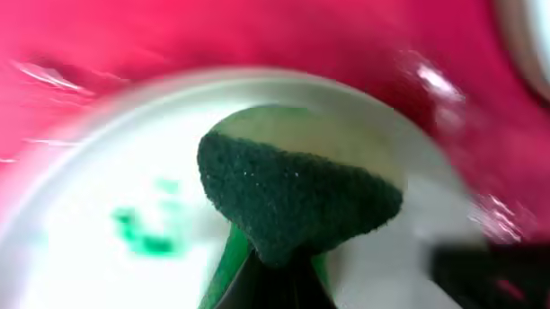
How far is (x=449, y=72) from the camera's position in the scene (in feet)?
0.406

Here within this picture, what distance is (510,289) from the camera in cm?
11.6

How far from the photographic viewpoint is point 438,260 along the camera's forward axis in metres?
0.127

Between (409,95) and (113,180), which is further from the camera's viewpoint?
(409,95)

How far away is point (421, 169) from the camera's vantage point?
0.384ft

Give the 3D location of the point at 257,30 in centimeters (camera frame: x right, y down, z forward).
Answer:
(-0.6, -4.6, 10.8)

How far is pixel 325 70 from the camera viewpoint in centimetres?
11.4

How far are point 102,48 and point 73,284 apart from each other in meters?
0.080

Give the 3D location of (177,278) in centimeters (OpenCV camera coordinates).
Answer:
(-3.4, 4.3, 10.1)

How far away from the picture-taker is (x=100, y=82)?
10.1 cm

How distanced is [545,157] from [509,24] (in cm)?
6.6

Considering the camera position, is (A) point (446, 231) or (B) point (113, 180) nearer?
(B) point (113, 180)

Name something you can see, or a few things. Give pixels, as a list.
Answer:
- dark green sponge (292,199)

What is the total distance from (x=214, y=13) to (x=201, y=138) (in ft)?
0.154

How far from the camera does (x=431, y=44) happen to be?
121mm

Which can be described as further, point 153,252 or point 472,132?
point 472,132

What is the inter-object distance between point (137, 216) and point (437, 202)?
0.381ft

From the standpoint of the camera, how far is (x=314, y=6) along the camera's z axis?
11.1cm
